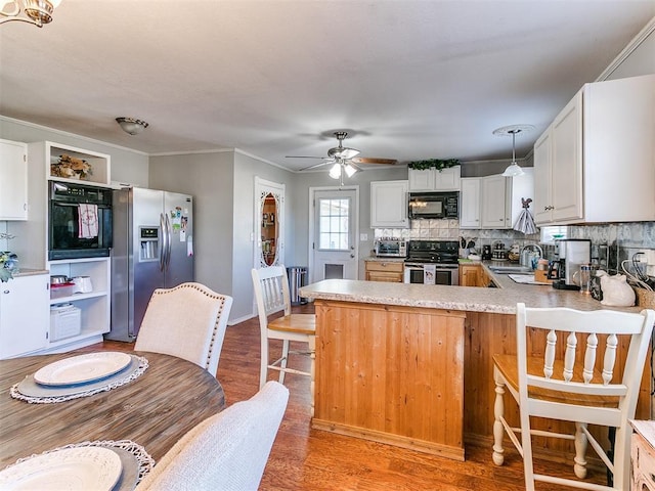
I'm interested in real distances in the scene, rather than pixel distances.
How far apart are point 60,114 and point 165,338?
3.04 meters

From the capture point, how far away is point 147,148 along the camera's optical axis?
4691mm

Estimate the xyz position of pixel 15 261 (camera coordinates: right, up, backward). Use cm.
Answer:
(-283, -14, -310)

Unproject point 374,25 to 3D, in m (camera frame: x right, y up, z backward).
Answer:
(0.25, 1.20, -1.86)

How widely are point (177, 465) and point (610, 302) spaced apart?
228cm

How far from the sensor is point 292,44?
6.78 feet

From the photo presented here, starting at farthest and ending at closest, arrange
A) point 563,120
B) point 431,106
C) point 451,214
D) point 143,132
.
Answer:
point 451,214 → point 143,132 → point 431,106 → point 563,120

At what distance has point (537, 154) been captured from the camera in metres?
2.70

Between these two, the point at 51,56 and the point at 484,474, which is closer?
the point at 484,474

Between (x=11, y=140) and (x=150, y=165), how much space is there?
67.3 inches

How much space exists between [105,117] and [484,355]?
3.93 metres

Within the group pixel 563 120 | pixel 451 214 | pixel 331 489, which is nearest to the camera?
pixel 331 489

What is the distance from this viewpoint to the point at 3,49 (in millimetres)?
2154

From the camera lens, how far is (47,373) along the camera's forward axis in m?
1.16

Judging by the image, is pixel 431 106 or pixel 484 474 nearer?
pixel 484 474

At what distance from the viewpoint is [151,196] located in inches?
160

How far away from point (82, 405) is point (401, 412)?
1614mm

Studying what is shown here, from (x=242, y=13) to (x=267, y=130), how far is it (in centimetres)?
202

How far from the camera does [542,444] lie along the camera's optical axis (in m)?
1.94

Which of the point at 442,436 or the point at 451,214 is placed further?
the point at 451,214

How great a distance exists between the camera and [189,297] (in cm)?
163

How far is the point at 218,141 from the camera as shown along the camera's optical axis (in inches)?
169

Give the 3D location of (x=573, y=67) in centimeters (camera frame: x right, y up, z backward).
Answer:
(168, 122, -234)
